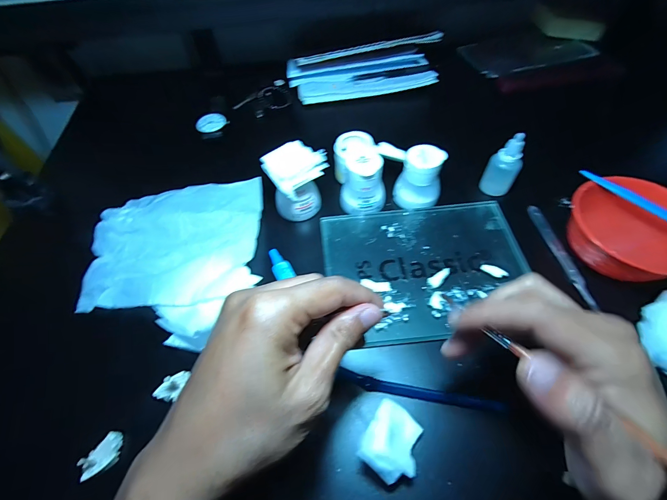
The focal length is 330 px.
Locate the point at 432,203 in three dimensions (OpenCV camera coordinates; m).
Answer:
(0.114, -0.054, 0.375)

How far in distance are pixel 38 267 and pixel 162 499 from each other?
44.2cm

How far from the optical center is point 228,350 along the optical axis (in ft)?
0.504

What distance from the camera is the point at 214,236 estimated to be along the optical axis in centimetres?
34.9

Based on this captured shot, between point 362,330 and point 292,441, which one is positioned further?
point 362,330

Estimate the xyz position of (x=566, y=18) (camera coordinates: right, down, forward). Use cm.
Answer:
(39.9, -39.7, 55.6)

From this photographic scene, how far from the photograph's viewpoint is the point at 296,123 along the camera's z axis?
51.3 cm

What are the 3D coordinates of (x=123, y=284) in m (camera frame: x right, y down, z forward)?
(-0.210, 0.035, 0.325)

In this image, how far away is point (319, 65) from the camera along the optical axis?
51.2 centimetres

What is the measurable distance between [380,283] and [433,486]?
0.161 metres

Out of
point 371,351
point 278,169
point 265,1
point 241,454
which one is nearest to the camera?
point 241,454

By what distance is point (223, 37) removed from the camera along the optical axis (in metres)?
0.542

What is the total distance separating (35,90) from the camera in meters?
0.543

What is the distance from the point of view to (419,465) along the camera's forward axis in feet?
0.796

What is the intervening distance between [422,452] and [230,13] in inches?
25.24

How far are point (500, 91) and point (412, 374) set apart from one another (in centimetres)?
46.4

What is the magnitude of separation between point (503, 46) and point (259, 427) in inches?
26.86

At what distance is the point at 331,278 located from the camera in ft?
0.597

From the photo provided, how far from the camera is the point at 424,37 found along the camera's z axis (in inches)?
18.65

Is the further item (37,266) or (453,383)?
(37,266)

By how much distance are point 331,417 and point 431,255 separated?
182 millimetres

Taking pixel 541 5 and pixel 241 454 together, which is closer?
pixel 241 454

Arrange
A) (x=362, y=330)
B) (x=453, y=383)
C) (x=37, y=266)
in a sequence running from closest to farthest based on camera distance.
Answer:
(x=362, y=330) → (x=453, y=383) → (x=37, y=266)
